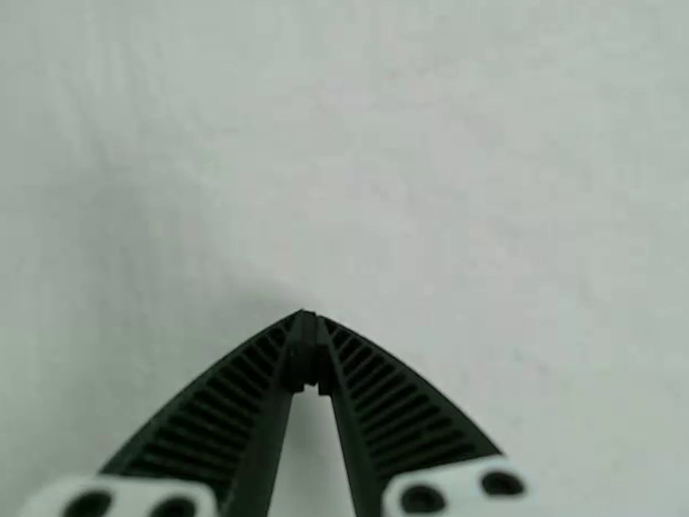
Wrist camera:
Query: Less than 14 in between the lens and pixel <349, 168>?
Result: yes
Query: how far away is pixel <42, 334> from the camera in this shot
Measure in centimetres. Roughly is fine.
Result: about 18 cm
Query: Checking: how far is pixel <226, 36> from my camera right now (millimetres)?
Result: about 171 mm
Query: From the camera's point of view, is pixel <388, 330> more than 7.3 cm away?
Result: yes
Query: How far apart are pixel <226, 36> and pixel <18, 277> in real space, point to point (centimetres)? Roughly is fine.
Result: about 11 cm
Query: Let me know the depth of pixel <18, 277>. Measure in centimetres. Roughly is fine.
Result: about 18 cm
